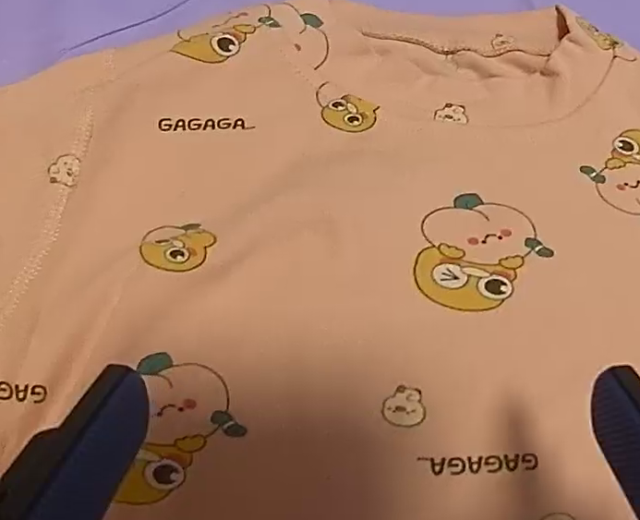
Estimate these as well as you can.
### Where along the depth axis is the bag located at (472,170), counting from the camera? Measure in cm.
I can't tell, because I don't see any bag.

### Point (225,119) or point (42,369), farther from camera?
Point (225,119)

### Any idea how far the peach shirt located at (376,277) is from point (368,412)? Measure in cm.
4.2 centimetres

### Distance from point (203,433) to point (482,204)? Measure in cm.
11.5 centimetres

